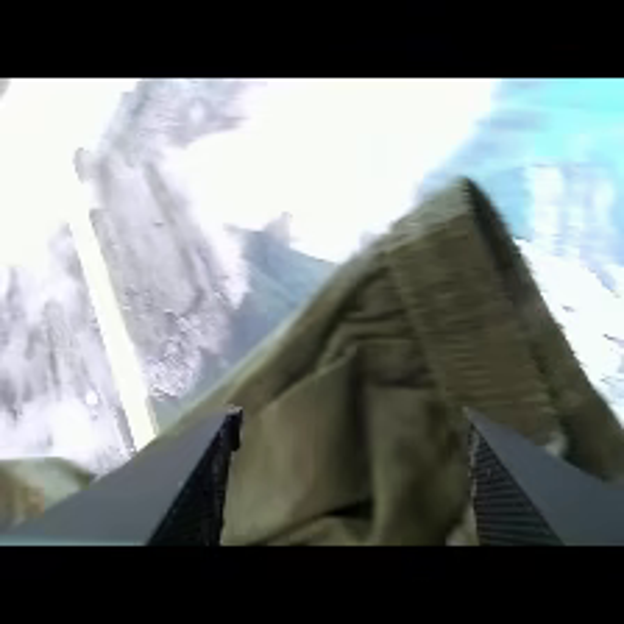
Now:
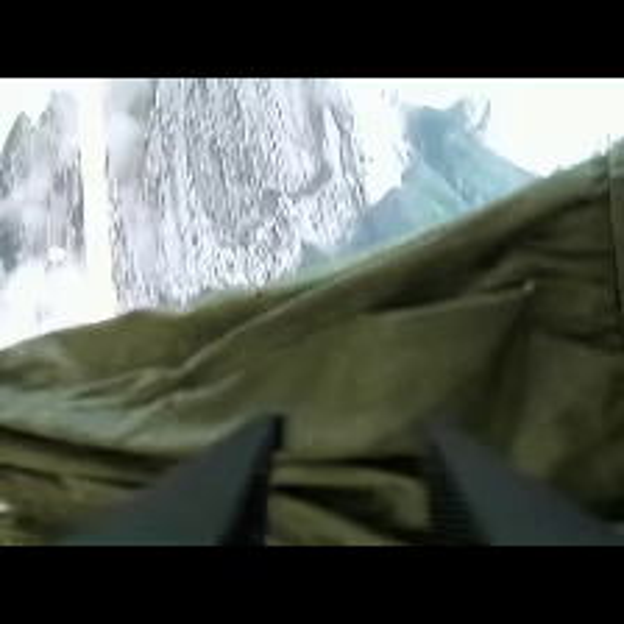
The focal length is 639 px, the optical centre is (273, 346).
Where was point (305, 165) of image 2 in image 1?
[185, 291]
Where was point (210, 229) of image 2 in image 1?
[134, 357]
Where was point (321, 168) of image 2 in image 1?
[198, 291]
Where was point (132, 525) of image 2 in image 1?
on the gripper
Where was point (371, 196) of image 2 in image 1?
[235, 303]
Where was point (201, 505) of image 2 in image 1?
on the gripper
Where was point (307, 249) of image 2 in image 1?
[201, 354]
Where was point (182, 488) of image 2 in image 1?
on the gripper
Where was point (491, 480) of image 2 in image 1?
on the gripper
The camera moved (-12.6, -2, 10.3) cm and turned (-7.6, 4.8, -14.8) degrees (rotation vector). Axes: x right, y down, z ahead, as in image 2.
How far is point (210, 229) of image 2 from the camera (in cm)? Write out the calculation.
Match in image 1: (134, 357)
Lens distortion: small
Corrected for the turn = (134, 357) rotated by (7.6, -4.8, 14.8) degrees = (89, 228)
Parallax in x = 89 - 210 = -121 px
Pixels from centre = 89 - 273 = -184 px
Depth = (focal length * move right - pixels from centre * move ahead) / parallax = (639 * (-12.6) - (-184) * 10.3) / (-121) = (-8051.4 - (-1895.2)) / (-121) = -6156.2 / (-121) = 50.9 cm
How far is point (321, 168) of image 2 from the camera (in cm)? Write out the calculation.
Match in image 1: (198, 291)
Lens distortion: small
Corrected for the turn = (198, 291) rotated by (7.6, -4.8, 14.8) degrees = (170, 179)
Parallax in x = 170 - 321 = -151 px
Pixels from centre = 170 - 273 = -103 px
Depth = (focal length * move right - pixels from centre * move ahead) / parallax = (639 * (-12.6) - (-103) * 10.3) / (-151) = (-8051.4 - (-1060.9)) / (-151) = -6990.5 / (-151) = 46.3 cm
